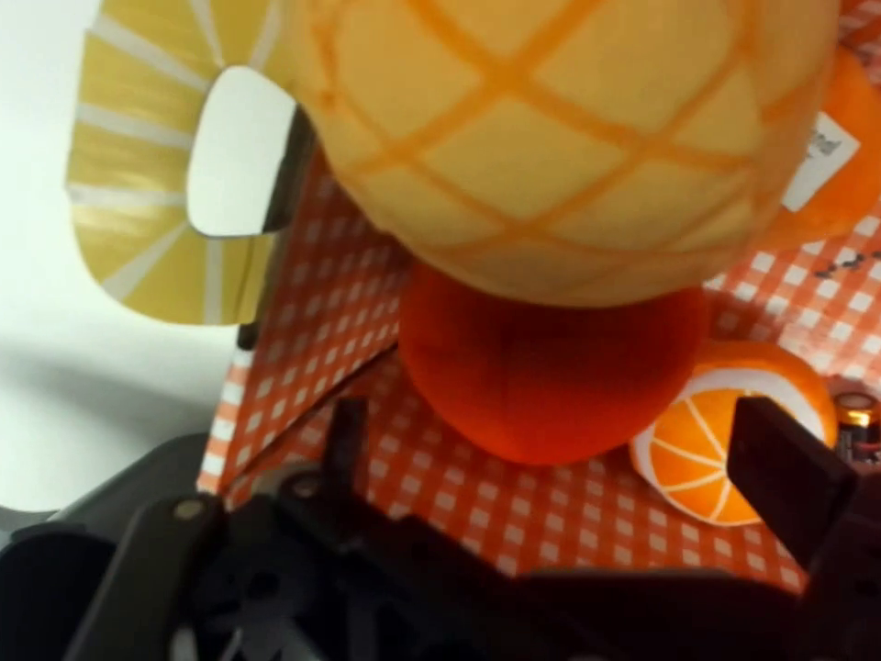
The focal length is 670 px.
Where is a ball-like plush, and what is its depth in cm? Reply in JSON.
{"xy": [551, 376], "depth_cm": 15.8}
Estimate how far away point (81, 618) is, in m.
0.266
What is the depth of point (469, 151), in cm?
8.0
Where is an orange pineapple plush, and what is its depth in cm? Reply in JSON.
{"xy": [560, 156], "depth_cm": 7.8}
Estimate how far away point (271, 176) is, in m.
0.243
